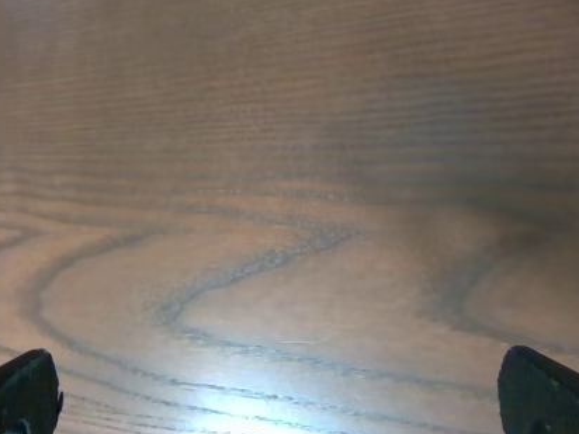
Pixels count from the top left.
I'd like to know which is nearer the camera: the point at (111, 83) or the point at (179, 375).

the point at (179, 375)

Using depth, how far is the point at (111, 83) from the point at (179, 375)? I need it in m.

0.178 m

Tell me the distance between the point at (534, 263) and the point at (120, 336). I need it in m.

0.209 m

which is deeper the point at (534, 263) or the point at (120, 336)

the point at (120, 336)

